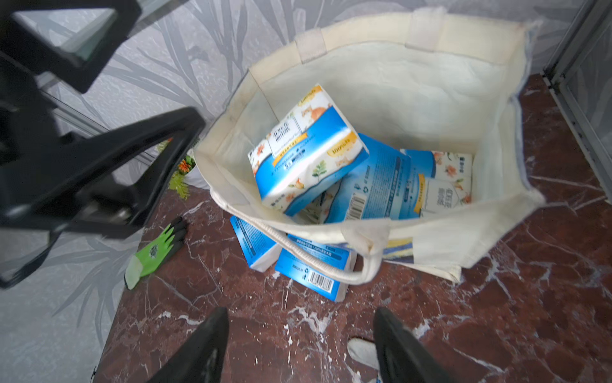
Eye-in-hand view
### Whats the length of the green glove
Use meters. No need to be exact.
About 0.25 m.

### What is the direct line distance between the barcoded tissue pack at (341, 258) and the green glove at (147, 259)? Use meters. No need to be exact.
About 0.61 m.

